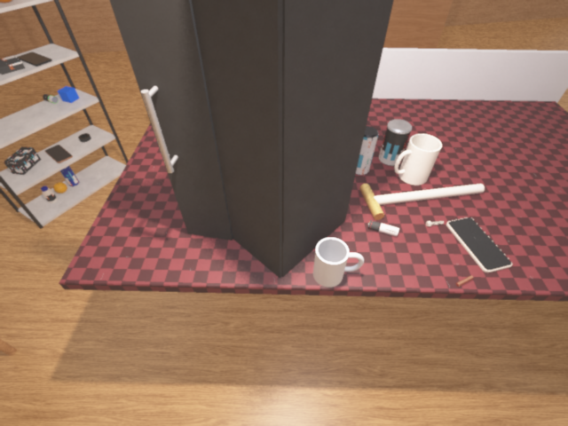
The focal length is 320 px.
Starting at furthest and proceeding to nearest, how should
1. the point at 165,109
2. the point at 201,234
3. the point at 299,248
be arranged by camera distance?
1. the point at 201,234
2. the point at 299,248
3. the point at 165,109

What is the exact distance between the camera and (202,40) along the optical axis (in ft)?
1.43

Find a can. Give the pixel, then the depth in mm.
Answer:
(366, 150), 864 mm

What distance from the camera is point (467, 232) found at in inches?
30.55

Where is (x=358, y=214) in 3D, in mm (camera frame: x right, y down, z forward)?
(191, 3, 825)

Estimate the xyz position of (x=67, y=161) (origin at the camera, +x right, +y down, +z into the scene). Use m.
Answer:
(-1.081, -0.260, 1.600)

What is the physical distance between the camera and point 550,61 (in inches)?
44.64

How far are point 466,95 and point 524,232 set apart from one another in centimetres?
67.7

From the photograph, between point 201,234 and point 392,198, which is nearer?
point 201,234

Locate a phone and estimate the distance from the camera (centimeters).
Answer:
(478, 245), 74.8 centimeters

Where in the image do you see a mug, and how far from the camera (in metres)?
(418, 159), 0.845 metres

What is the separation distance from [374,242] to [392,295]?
0.13m

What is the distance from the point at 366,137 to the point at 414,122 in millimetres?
403

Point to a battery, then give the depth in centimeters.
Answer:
[382, 228], 77.0 centimeters

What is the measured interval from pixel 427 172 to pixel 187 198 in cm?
63.4

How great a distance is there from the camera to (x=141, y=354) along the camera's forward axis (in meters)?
1.19

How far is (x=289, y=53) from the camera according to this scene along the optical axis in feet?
1.19

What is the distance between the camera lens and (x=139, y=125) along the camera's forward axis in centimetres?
224.6

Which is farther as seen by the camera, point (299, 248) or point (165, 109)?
point (299, 248)

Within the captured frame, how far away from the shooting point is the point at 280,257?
25.29 inches

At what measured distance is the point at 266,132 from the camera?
17.57 inches
